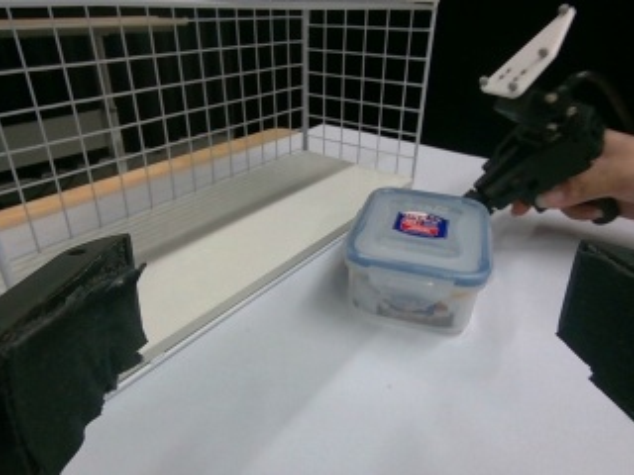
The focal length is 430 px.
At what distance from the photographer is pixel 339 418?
0.727ft

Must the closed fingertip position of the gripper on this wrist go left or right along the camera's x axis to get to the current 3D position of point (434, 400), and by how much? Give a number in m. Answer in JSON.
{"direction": "right", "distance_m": 0.056}

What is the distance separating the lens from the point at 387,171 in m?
0.533

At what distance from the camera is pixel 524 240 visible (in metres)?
0.397

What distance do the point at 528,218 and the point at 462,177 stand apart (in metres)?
0.108

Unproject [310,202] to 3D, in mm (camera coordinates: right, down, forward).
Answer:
(-7, -34, 420)

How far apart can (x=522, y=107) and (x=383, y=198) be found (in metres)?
0.124

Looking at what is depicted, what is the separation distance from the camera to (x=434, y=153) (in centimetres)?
59.9

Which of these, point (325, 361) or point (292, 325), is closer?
point (325, 361)

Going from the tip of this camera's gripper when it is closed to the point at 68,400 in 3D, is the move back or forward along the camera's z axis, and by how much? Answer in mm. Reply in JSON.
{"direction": "back", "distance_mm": 46}

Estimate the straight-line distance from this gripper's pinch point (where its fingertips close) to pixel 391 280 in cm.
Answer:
16.2

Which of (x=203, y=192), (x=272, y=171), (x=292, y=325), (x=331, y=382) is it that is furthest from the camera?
(x=272, y=171)

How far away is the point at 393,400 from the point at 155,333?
0.142 meters

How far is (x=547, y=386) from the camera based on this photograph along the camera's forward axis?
0.244 m

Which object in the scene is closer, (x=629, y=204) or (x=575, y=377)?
(x=575, y=377)

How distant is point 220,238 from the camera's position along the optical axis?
353 mm

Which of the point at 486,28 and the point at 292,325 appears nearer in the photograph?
the point at 292,325

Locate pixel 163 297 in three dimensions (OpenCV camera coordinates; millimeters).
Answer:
(-102, 40, 282)

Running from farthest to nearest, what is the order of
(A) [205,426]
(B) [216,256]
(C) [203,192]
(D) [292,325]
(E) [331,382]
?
(C) [203,192] → (B) [216,256] → (D) [292,325] → (E) [331,382] → (A) [205,426]

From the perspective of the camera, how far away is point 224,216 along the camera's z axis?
0.389m

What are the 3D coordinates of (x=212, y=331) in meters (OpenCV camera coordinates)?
(-0.068, 0.061, 0.277)

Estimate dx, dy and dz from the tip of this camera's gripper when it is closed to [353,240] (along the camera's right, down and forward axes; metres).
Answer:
(0.016, -0.004, 0.173)

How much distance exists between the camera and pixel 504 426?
0.724 ft

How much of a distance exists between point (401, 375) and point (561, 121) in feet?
0.742

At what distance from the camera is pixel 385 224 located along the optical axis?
302 millimetres

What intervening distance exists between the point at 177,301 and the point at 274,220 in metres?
0.131

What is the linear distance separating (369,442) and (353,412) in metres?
0.019
